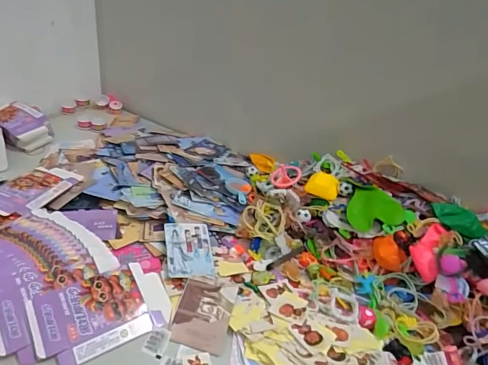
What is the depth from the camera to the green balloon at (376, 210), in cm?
50.2
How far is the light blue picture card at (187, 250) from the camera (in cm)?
50.4
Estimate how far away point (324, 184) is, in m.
0.56
